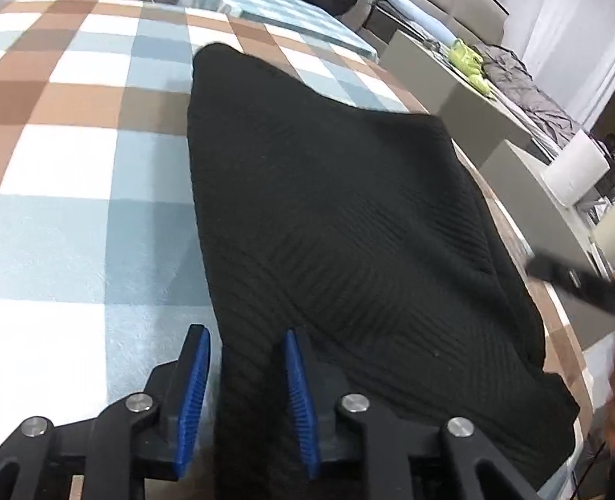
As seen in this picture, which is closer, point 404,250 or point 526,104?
point 404,250

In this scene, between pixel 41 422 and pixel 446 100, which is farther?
pixel 446 100

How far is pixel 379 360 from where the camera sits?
0.166 m

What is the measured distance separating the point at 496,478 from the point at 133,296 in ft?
0.525

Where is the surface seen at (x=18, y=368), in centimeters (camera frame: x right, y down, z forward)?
(-12.0, 5.2, 10.6)

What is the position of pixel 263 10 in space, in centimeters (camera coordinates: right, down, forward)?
(-11.3, -79.5, 97.0)

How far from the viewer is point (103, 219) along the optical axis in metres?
0.168

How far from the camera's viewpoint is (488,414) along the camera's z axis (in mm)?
176

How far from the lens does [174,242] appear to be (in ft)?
0.589

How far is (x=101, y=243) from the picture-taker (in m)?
0.159

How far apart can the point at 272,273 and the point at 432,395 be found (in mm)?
106

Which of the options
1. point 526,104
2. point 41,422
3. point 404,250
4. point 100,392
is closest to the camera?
point 41,422

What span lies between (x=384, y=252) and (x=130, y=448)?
0.187m

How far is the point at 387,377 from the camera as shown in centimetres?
16.1

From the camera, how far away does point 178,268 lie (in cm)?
17.2

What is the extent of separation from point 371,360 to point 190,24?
0.456 meters

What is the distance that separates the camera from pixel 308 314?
161 mm

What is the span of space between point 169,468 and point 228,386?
0.062 metres

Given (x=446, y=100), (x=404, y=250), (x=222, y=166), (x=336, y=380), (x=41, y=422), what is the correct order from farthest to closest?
(x=446, y=100) > (x=404, y=250) > (x=222, y=166) > (x=336, y=380) > (x=41, y=422)

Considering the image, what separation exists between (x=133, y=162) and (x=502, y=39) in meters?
4.716

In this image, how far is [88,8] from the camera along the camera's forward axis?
322 mm

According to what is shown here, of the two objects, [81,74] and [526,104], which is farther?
[526,104]

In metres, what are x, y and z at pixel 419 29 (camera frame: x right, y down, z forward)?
(0.987, -1.761, 2.367)
